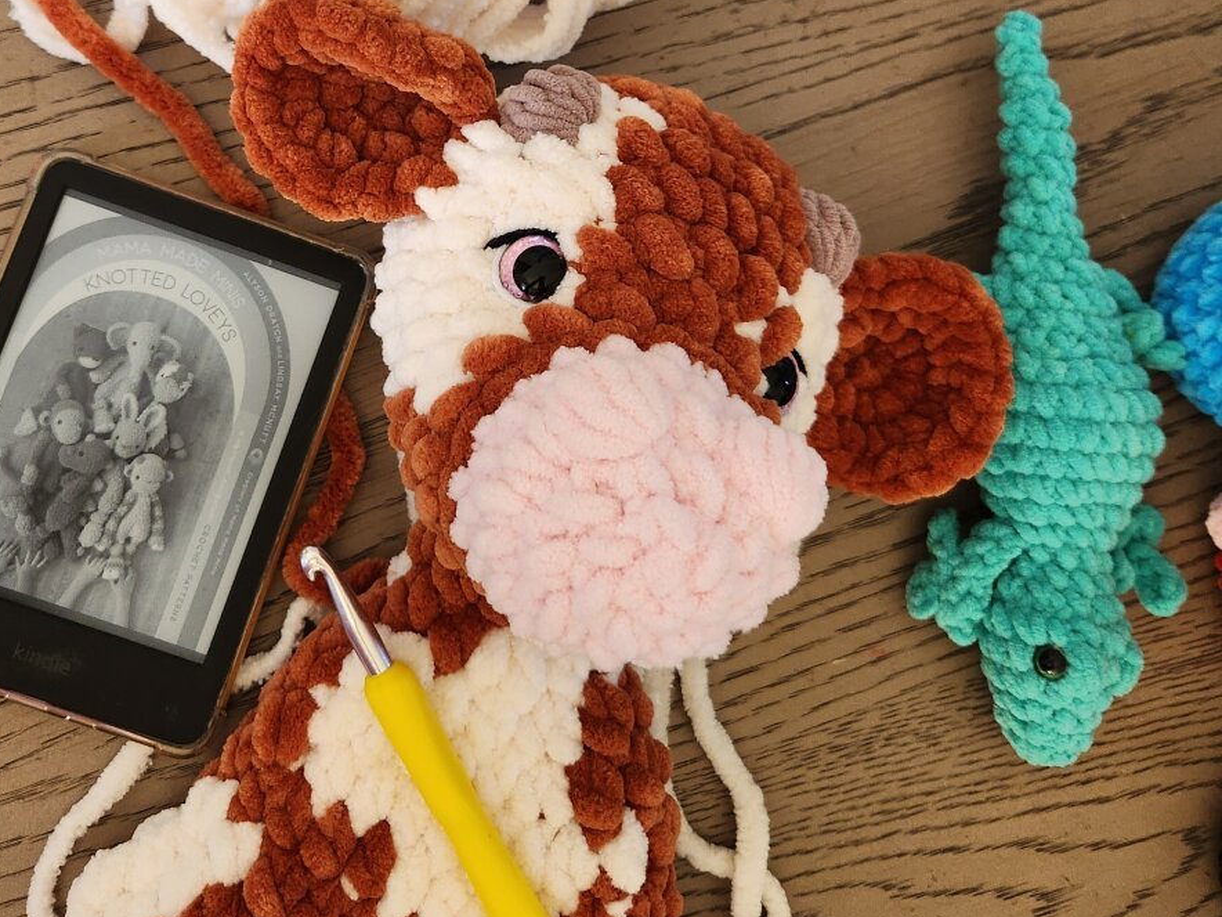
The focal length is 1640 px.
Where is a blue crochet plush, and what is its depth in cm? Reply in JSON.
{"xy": [1055, 454], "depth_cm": 51.6}
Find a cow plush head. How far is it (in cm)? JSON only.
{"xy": [611, 327], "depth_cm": 42.9}
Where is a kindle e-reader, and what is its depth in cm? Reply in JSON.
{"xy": [122, 458], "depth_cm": 51.4}
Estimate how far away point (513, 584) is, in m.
0.417
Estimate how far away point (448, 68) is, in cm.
45.1
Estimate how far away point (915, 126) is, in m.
0.557
